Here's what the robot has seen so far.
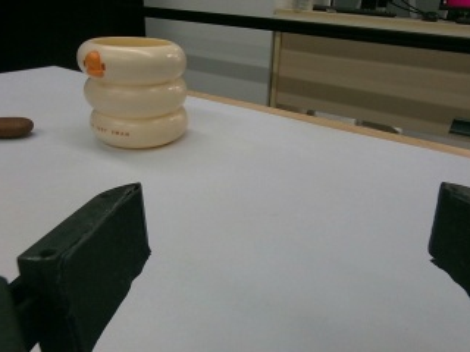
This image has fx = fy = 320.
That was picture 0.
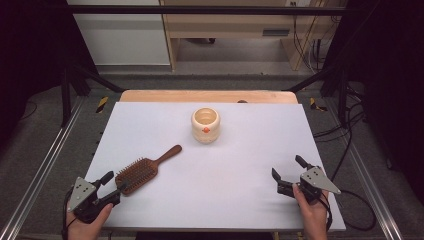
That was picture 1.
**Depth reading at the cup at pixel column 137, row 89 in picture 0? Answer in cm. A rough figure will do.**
31 cm

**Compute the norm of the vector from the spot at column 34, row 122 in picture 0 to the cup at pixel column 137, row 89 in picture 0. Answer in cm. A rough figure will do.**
17 cm

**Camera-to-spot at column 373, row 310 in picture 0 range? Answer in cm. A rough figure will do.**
17 cm

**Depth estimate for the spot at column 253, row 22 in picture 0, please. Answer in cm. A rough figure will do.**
115 cm

